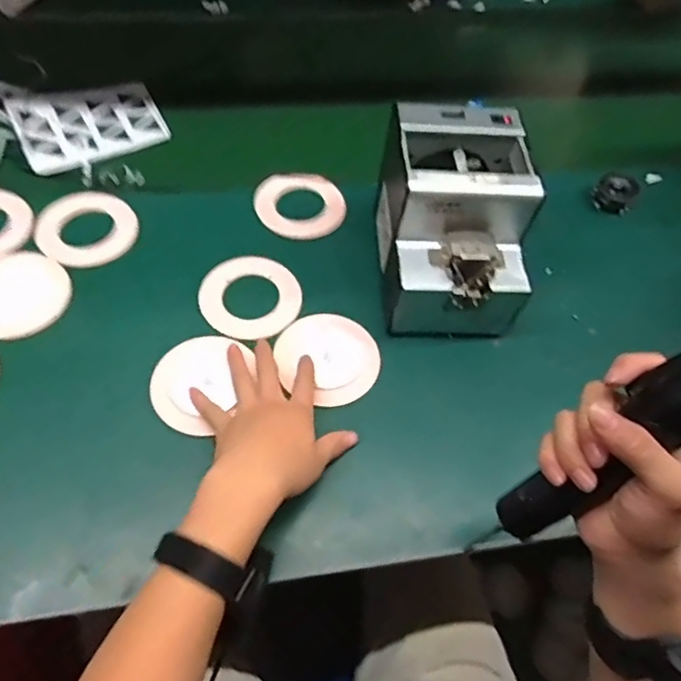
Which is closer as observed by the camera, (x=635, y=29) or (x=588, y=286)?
(x=588, y=286)

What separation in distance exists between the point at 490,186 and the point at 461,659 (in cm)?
47.4

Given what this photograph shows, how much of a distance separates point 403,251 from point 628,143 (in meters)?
0.62

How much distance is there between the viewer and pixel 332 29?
95.4cm

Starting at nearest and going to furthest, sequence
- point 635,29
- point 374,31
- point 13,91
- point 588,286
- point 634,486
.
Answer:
point 634,486 < point 588,286 < point 13,91 < point 374,31 < point 635,29

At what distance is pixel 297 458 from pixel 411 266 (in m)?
0.21

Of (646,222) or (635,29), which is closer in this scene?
(646,222)

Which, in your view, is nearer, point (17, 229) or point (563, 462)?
point (563, 462)

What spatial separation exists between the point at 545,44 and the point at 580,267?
68.9 centimetres

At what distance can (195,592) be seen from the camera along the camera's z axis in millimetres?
354

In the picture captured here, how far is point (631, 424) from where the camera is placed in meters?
0.32

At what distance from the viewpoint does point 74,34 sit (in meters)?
1.24

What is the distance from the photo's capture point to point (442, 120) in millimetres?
540

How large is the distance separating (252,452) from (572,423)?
0.728 feet

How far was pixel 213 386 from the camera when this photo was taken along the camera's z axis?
52.4 cm

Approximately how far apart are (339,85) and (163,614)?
3.039 feet

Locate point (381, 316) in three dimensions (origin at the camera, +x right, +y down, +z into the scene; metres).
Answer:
(0.043, -0.024, 0.589)

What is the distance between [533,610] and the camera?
1069mm

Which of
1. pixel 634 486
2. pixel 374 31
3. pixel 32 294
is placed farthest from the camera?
pixel 374 31

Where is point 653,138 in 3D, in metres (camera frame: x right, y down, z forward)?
(0.499, -0.322, 0.906)

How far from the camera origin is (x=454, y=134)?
54.2cm

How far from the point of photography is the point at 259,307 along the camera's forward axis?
58.0 cm

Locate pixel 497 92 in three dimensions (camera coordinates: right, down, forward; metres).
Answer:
(0.305, -0.480, 1.101)
